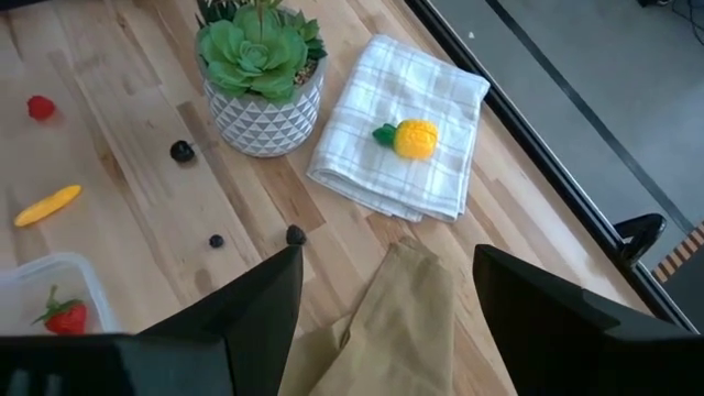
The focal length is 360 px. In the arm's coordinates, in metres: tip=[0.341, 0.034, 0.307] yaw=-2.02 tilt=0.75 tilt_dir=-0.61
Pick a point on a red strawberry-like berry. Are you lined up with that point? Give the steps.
Red strawberry-like berry: pixel (64, 317)
Going straight down, the gripper lands at: (326, 317)
Error right in the picture ≈ -0.247 m
Error up in the picture ≈ -0.006 m
Picture right, in the arm's axes = (cos(yaw), sin(yaw)) = (cos(-2.02), sin(-2.02)) = (-0.434, -0.901)
Picture up, in the arm's axes = (-sin(yaw), cos(yaw)) = (0.901, -0.434)
Move = error right × picture right + error up × picture up = -0.247 × (-0.434, -0.901) + (-0.006) × (0.901, -0.434) = (0.102, 0.225) m
Target = tip + move = (0.341, 0.034) + (0.102, 0.225) = (0.443, 0.259) m
Distance to move = √(0.102² + 0.225²) = 0.247 m
Lined up (within 0.02 m)? 0.247 ≥ 0.02, so no
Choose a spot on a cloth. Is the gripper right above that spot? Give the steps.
Cloth: pixel (404, 86)
Going straight down, the gripper lands at: (326, 317)
Error right in the picture ≈ 0.099 m
Error up in the picture ≈ 0.313 m
Picture right, in the arm's axes = (cos(yaw), sin(yaw)) = (cos(-2.02), sin(-2.02)) = (-0.434, -0.901)
Picture up, in the arm's axes = (-sin(yaw), cos(yaw)) = (0.901, -0.434)
Move = error right × picture right + error up × picture up = 0.099 × (-0.434, -0.901) + 0.313 × (0.901, -0.434) = (0.239, -0.225) m
Target = tip + move = (0.341, 0.034) + (0.239, -0.225) = (0.580, -0.191) m
Distance to move = √(0.239² + (-0.225)²) = 0.328 m
Lined up (within 0.02 m)? 0.328 ≥ 0.02, so no
